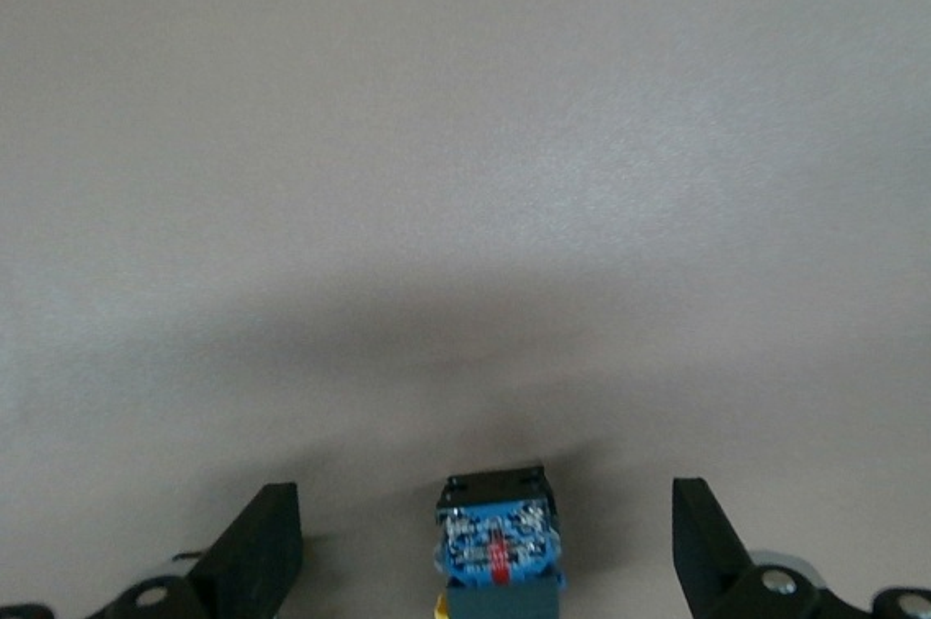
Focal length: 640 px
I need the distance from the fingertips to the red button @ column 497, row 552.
The red button @ column 497, row 552 sits 26 mm from the gripper's fingertips.
